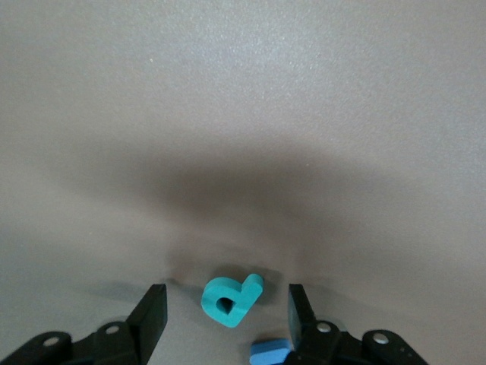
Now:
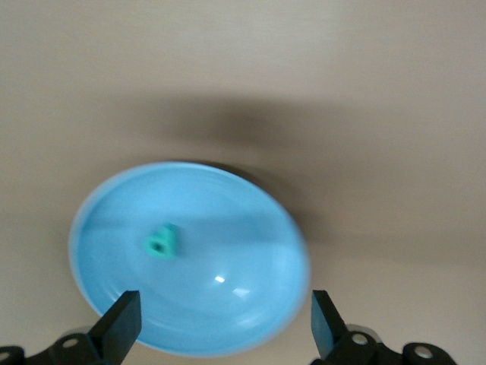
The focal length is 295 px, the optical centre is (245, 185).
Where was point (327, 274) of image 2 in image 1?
out of view
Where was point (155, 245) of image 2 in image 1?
out of view
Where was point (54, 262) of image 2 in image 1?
out of view
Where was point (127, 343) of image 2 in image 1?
on the gripper
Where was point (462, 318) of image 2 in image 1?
[183, 346]
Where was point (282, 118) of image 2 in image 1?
out of view
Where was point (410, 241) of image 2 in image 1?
[77, 165]
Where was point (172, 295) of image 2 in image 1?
out of view
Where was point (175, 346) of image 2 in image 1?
out of view
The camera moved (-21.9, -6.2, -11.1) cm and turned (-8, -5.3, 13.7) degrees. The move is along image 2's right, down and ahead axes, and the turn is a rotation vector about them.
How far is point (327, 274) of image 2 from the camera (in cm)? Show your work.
In image 1: out of view, so can't triangulate
Depth by eye ~ 27.6 cm
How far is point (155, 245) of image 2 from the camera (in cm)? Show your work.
In image 1: out of view, so can't triangulate
Depth by eye ~ 25.9 cm
